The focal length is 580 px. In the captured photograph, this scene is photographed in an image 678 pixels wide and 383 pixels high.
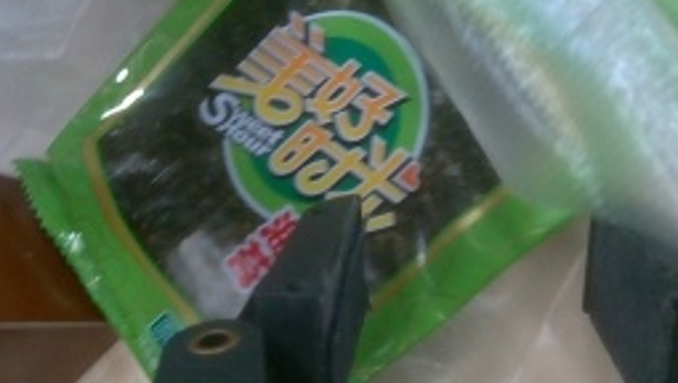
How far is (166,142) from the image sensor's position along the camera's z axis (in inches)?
6.38

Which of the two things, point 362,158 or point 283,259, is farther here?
point 362,158

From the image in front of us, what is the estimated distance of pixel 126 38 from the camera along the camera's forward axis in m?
0.192

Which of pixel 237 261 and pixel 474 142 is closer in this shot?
pixel 474 142

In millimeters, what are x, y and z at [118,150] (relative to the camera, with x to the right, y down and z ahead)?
(-59, -11, 168)

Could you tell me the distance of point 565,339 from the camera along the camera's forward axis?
12.2 cm

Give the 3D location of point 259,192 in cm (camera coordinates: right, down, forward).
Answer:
(-1.9, 0.0, 14.7)

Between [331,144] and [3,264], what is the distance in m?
0.086

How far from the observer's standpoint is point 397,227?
13.0cm

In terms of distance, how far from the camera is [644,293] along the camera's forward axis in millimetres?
74

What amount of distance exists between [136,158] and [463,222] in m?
0.092

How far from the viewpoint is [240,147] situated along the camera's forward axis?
152 mm

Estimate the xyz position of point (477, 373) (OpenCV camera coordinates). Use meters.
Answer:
(0.032, 0.042, 0.129)

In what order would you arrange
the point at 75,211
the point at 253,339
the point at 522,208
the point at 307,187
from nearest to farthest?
the point at 253,339 < the point at 522,208 < the point at 307,187 < the point at 75,211

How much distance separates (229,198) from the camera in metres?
0.151

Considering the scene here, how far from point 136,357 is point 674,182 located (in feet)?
0.433

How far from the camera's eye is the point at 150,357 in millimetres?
152

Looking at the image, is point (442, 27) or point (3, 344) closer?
point (442, 27)

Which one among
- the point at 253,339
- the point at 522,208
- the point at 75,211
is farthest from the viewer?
the point at 75,211

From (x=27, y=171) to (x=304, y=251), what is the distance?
0.414 feet

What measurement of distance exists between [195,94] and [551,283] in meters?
0.103

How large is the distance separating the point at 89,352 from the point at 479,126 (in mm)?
124

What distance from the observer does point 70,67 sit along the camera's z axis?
0.658ft
